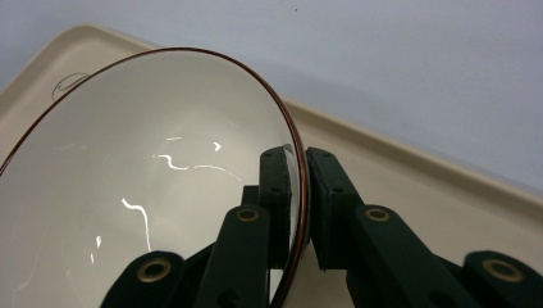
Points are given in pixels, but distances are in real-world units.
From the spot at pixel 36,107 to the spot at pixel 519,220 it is 30.9 cm.
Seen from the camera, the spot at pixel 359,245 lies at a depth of 6.5 cm.
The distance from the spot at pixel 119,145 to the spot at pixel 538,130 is 17.9 cm.
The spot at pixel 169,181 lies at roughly 13.2 cm from the camera.
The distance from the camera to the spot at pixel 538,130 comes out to 12.1 cm.
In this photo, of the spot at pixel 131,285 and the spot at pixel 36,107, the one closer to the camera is the spot at pixel 131,285.
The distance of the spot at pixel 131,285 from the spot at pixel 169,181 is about 8.6 cm.
